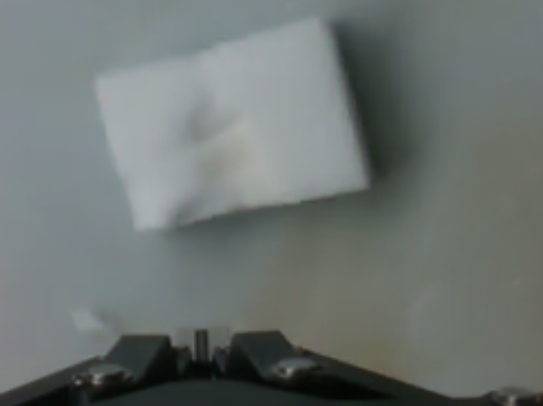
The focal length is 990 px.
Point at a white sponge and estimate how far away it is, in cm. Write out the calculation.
Pixel: (228, 118)
Edges: (115, 159), (350, 100)
Size in pixels = sqrt((350 - 115)^2 + (159 - 100)^2) = 242 px
Actual size: about 10.0 cm
Distance from the camera = focal length * actual size / size in pixels = 990 * 10.0 / 242 = 40.9 cm
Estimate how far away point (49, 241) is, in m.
0.448
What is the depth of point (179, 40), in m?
0.431
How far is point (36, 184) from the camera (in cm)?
45.0
